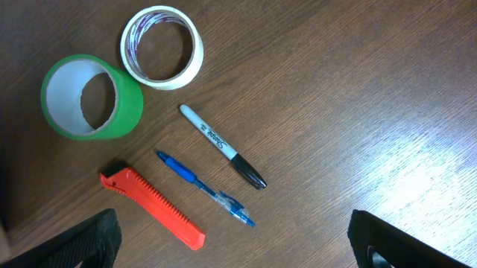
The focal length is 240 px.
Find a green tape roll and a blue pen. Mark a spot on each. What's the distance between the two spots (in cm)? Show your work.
Green tape roll: at (73, 71), depth ~ 26.6 cm
Blue pen: at (226, 201), depth ~ 28.6 cm
Offset in the image plane ~ 22.5 cm
Depth offset = 28.6 - 26.6 = 2.0 cm
Distance = sqrt(offset in the image plane**2 + depth offset**2) = sqrt(22.5**2 + 2.0**2) = 22.6 cm
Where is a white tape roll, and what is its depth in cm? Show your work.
Position in the image: (158, 14)
Edge pixels: (131, 18), (192, 78)
Apparent size = sqrt((192 - 131)**2 + (78 - 18)**2) = 86 px
Physical size ~ 9.4 cm
Distance from the camera = focal length * physical size / apparent size = 240 * 9.4 / 86 = 26.2 cm
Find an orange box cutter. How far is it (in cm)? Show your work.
Position in the image: (121, 179)
Edge pixels: (107, 169), (204, 239)
Apparent size = sqrt((204 - 107)**2 + (239 - 169)**2) = 120 px
Physical size ~ 14.6 cm
Distance from the camera = focal length * physical size / apparent size = 240 * 14.6 / 120 = 29.2 cm
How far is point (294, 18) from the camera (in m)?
0.280
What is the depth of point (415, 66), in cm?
27.1
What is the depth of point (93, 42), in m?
0.300
